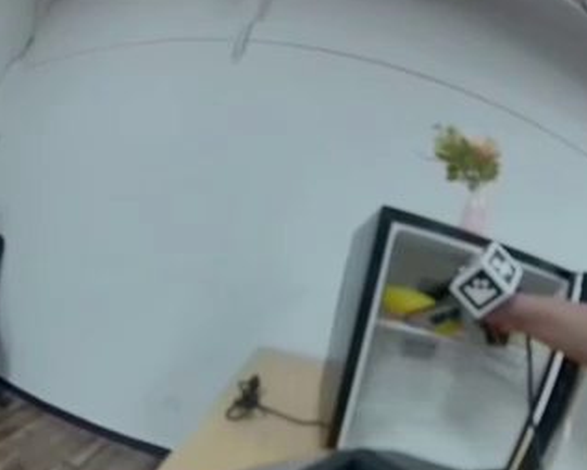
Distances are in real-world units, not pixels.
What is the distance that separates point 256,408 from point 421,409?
16.50 inches

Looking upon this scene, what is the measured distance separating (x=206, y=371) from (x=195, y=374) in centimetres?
6.2

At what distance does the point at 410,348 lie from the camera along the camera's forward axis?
22.62 inches

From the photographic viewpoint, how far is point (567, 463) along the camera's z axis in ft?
0.75

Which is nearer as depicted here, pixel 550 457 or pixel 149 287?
pixel 550 457

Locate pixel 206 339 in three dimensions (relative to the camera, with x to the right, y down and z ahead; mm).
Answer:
(-400, 445, 1180)

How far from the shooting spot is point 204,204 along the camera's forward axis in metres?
1.26

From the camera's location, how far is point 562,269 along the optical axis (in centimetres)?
38.0

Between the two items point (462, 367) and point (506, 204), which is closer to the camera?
point (462, 367)

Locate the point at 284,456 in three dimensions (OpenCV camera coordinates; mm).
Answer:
(-35, 415, 428)

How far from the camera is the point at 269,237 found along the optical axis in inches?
47.29

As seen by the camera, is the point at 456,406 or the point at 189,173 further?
the point at 189,173

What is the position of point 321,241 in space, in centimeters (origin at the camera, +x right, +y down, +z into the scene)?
(11.4, 2.5, 117.3)

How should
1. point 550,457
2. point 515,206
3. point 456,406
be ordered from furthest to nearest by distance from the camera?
point 515,206, point 456,406, point 550,457

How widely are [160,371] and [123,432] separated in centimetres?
48.4

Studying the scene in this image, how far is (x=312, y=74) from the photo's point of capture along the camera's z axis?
1296mm

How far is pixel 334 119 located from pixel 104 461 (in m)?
1.98

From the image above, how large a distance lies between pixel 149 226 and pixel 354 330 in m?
1.18

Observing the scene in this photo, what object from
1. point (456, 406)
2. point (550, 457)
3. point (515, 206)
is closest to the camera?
point (550, 457)

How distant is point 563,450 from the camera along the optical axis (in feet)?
0.80

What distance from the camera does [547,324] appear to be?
0.887ft

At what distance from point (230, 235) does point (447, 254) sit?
0.93 m

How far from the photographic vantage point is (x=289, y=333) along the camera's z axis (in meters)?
1.13
